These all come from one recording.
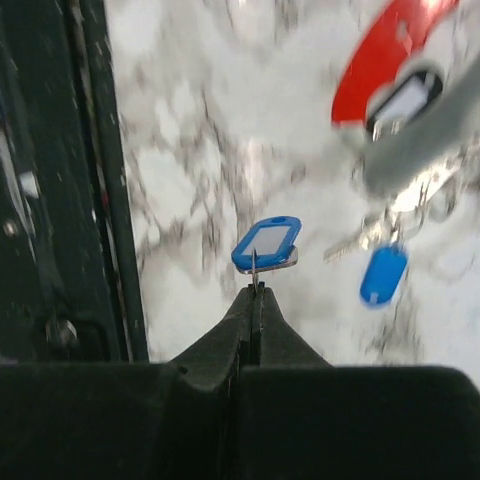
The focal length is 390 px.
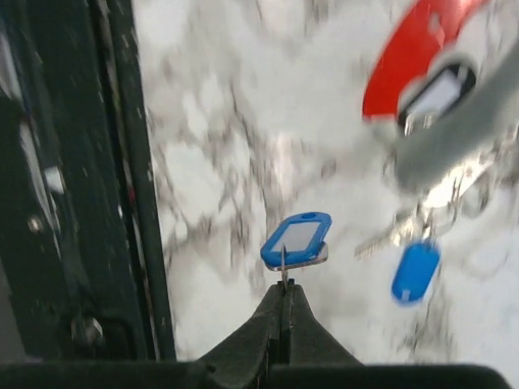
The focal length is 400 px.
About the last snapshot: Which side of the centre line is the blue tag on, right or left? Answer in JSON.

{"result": "right"}

